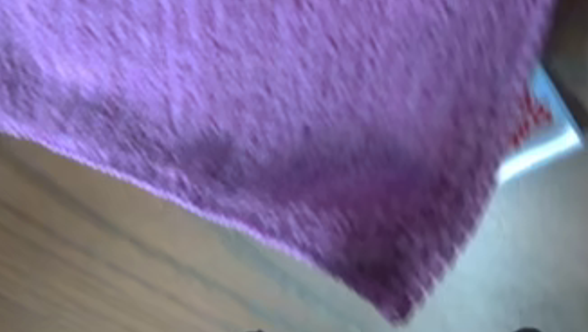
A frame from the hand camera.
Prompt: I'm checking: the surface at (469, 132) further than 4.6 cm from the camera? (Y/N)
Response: Y.

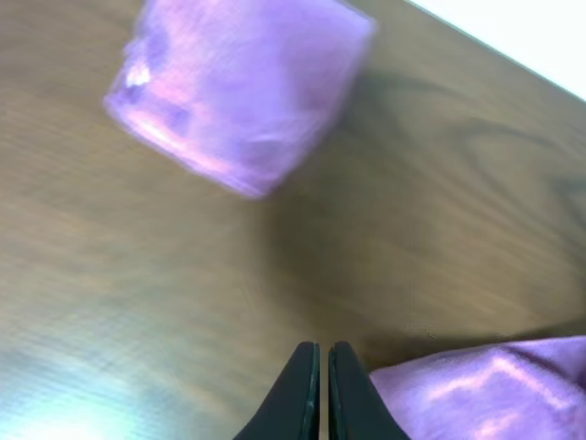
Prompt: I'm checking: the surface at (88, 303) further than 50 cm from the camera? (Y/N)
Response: N.

